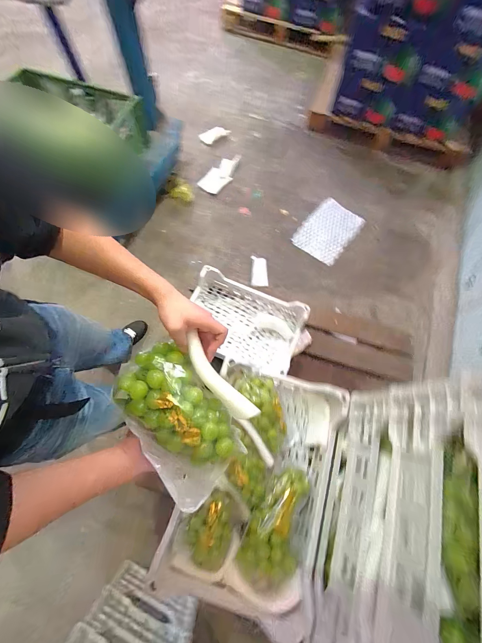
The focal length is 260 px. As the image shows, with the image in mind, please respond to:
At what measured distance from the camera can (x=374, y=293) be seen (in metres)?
1.597

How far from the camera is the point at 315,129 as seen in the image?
2046mm

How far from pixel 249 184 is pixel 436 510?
2154mm

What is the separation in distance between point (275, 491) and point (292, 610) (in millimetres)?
225

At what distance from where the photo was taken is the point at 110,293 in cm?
157.0

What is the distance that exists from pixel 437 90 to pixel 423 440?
2143 millimetres

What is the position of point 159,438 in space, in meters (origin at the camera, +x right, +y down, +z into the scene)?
(-0.131, 0.190, 0.424)

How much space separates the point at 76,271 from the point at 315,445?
150.9 cm

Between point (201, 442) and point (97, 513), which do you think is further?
point (97, 513)

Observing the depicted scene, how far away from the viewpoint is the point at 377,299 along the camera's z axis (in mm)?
1573

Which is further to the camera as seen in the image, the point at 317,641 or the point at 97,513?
the point at 97,513

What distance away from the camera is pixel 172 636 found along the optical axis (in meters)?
0.979

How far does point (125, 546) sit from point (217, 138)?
8.785 ft

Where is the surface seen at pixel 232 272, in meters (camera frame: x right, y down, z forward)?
(-0.047, -0.328, 1.686)

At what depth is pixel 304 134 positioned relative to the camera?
2088mm

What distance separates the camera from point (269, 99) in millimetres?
2143

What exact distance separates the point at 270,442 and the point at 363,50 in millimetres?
2332

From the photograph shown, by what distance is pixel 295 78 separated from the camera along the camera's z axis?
6.792 feet

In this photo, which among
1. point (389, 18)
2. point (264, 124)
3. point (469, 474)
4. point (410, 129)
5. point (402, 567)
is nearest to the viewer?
point (469, 474)

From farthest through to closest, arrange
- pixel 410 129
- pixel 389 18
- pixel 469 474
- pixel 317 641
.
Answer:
pixel 410 129 > pixel 389 18 > pixel 317 641 > pixel 469 474

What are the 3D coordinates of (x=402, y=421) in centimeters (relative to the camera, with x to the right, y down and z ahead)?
(29.7, 18.0, 45.8)

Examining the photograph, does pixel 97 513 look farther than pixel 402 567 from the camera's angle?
Yes

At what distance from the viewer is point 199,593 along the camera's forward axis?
60.4cm
